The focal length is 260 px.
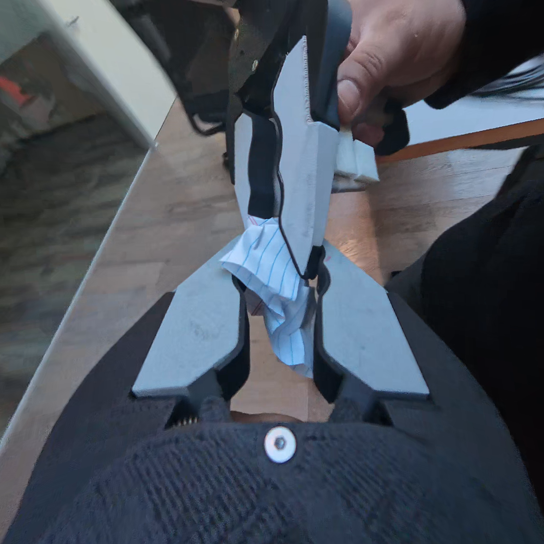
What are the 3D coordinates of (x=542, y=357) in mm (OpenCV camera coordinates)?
(161, 50, 148)

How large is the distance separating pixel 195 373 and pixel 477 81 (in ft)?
0.812

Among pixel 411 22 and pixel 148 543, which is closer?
pixel 148 543

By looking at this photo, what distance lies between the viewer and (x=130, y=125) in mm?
2315

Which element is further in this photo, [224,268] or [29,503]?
[224,268]

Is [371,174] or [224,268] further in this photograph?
[371,174]

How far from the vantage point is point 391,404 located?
60mm

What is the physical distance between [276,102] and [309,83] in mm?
22

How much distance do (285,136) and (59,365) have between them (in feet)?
6.197

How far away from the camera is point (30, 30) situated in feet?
5.743

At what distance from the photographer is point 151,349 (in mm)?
75

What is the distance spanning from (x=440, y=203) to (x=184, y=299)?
1461mm

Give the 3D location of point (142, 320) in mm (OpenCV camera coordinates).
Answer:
(-40, 15, 84)

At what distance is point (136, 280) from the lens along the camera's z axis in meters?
1.638

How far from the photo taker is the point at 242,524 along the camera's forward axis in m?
0.042

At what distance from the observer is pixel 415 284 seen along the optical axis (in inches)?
13.71

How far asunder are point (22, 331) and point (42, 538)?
231.0cm

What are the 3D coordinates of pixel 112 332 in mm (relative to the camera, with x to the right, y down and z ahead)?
(-874, 330, 1492)

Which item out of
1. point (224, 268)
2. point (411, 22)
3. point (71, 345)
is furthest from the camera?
point (71, 345)

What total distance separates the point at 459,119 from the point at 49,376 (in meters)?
2.040

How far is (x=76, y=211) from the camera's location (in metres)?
2.313

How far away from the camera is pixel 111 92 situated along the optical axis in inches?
82.35

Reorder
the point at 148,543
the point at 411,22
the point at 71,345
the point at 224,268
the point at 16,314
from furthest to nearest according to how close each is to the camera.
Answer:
the point at 16,314 > the point at 71,345 > the point at 411,22 > the point at 224,268 > the point at 148,543
